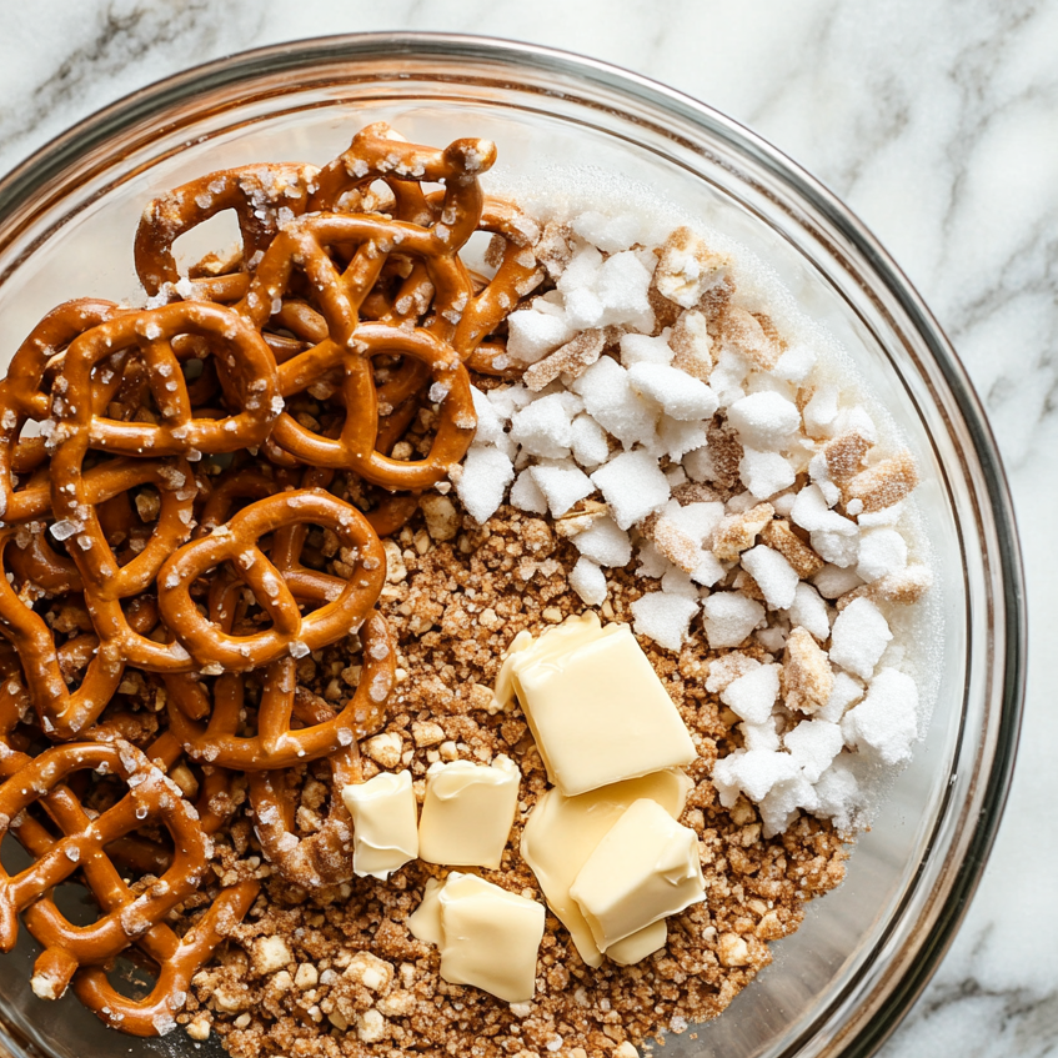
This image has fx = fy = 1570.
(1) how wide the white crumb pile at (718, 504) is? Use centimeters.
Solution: 6.2 cm
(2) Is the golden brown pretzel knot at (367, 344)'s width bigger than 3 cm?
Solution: yes
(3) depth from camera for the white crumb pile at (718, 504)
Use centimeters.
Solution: 29.1 cm
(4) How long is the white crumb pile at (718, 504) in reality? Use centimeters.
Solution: 11.6 cm
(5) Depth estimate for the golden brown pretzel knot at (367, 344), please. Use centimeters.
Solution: 27.1 cm
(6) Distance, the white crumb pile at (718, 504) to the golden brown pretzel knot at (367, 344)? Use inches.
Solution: 2.8 in
